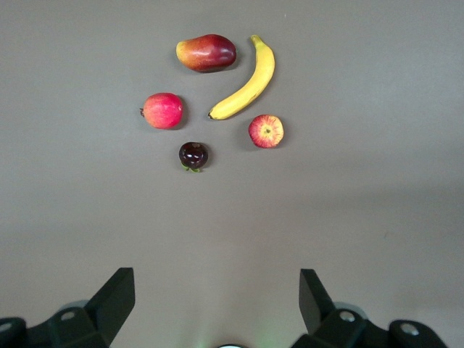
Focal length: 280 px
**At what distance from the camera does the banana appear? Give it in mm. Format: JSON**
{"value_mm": 570}

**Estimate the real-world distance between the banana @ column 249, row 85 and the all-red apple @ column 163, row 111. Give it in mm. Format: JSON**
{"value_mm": 180}

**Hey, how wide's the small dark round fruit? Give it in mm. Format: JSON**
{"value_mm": 60}

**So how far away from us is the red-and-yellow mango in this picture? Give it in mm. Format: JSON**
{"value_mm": 545}

